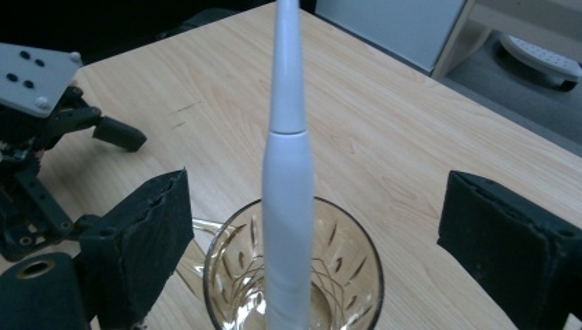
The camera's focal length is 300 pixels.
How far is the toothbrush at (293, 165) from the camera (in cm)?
12.5
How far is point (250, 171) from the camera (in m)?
0.278
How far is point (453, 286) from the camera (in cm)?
22.6
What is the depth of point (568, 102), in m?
1.322
